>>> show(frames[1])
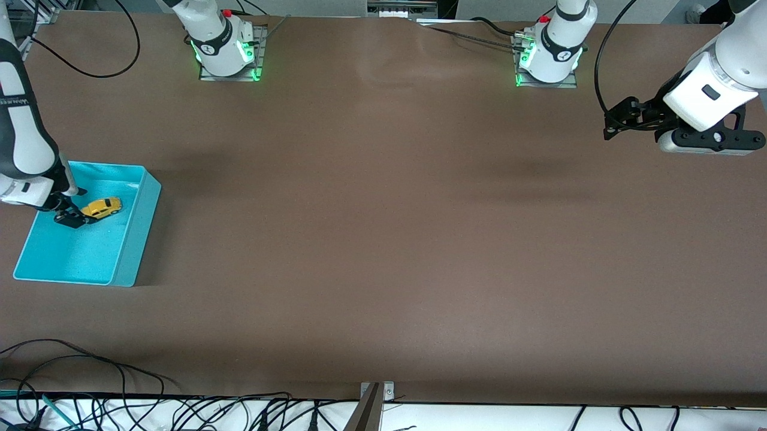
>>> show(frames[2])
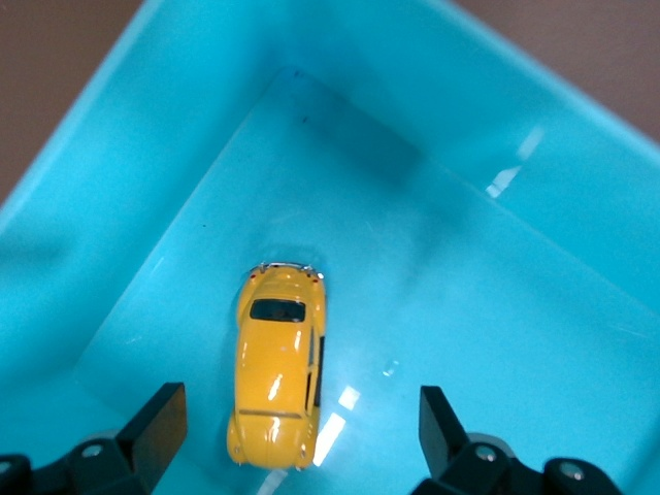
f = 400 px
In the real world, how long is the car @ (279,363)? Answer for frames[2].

Roughly 0.104m.

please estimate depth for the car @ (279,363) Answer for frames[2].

Depth: 0.191m.

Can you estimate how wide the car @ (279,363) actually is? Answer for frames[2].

I'd put it at 0.044m.

